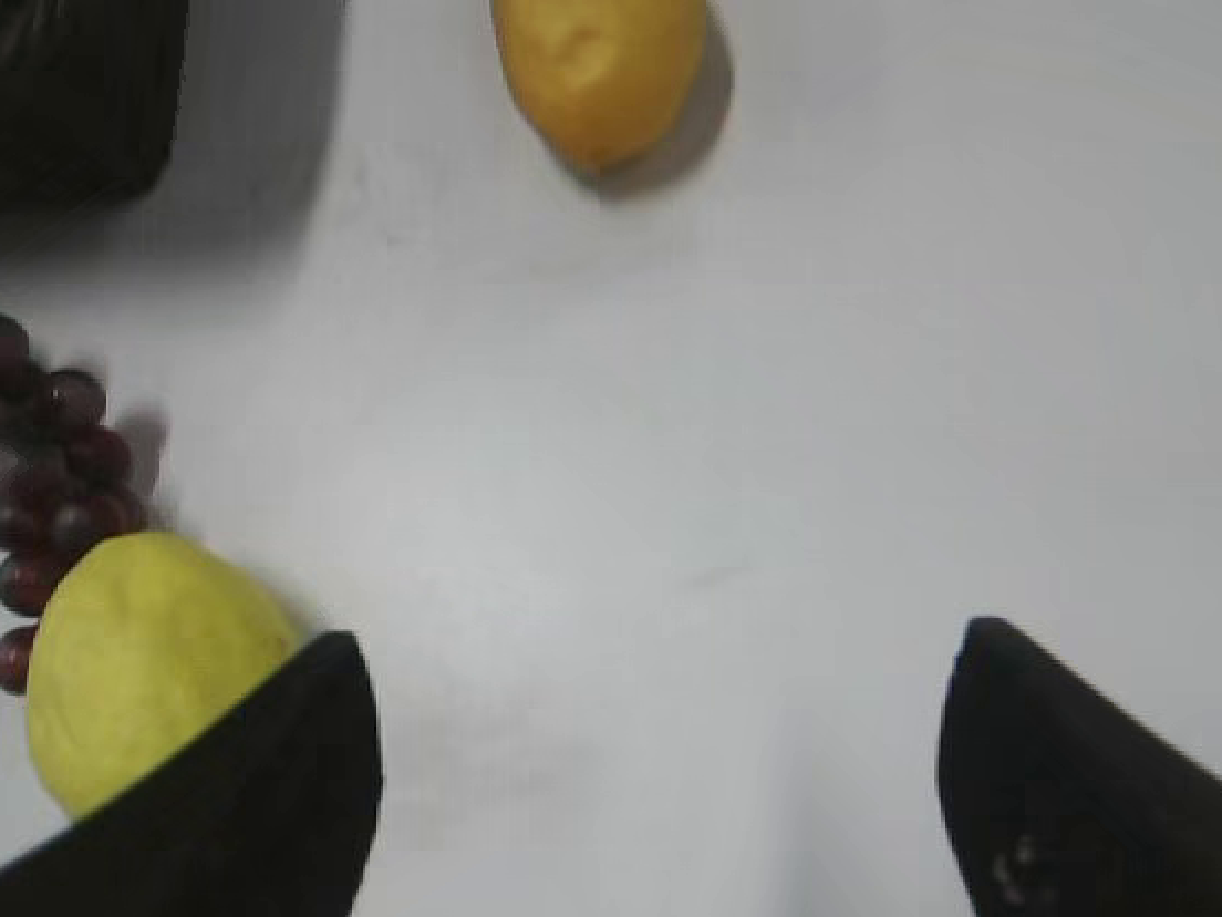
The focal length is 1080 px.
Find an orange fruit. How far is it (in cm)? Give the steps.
Location: (598, 74)
Edge pixels: (510, 89), (694, 89)
Size in the image = 694 − 510 = 184 px
Actual size ≈ 5.4 cm
Distance from the camera = focal length × actual size / size in the image = 1080 × 5.4 / 184 = 31.7 cm
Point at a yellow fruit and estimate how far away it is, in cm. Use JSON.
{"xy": [142, 667], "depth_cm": 25.1}
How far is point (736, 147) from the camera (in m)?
0.331
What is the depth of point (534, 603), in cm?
30.0
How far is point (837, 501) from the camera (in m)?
0.298
